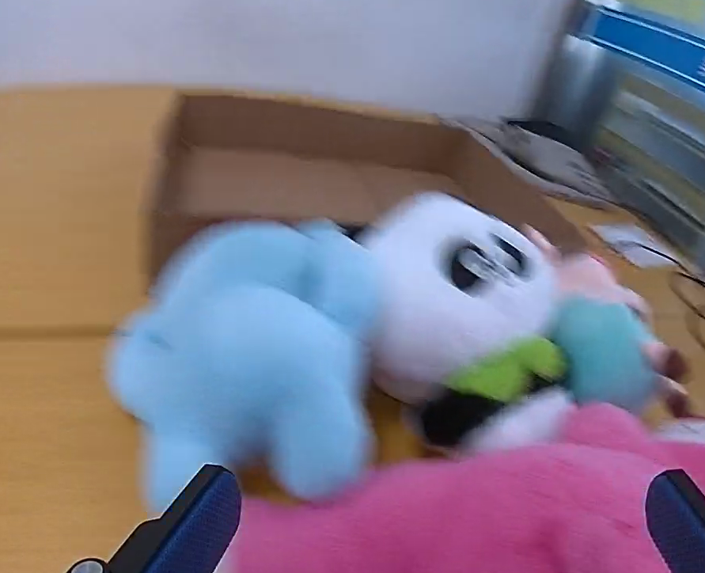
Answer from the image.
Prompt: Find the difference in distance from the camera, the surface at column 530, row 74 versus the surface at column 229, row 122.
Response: 45.5 cm

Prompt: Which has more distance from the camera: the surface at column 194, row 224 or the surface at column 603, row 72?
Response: the surface at column 603, row 72

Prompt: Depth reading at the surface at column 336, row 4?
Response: 93.1 cm

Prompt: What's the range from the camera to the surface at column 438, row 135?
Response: 74.2 cm

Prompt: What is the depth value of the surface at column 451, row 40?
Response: 102.7 cm

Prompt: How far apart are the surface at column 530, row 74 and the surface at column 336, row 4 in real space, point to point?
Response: 52.9 cm

